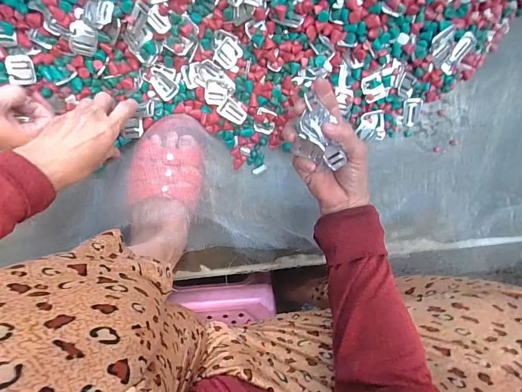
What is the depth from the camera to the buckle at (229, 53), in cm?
44.2
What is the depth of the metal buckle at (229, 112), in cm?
46.3
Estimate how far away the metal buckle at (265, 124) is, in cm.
47.2
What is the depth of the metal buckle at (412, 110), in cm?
48.9
